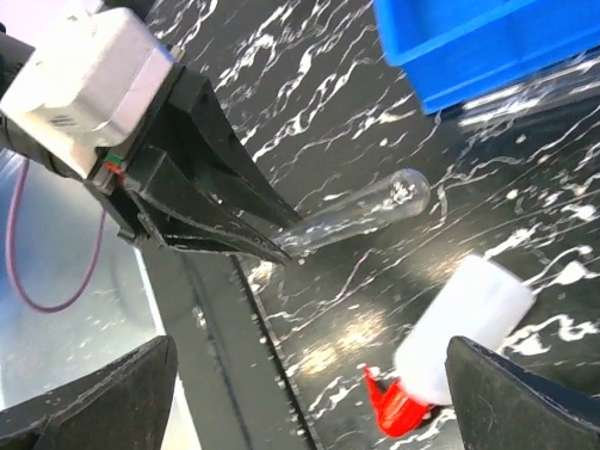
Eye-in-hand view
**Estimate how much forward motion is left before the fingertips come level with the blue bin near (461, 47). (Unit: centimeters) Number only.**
28.8

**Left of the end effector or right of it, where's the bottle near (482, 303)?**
right

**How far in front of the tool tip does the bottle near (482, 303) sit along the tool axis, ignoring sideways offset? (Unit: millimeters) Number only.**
118

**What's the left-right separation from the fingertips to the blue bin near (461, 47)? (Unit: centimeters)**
right: 11.4

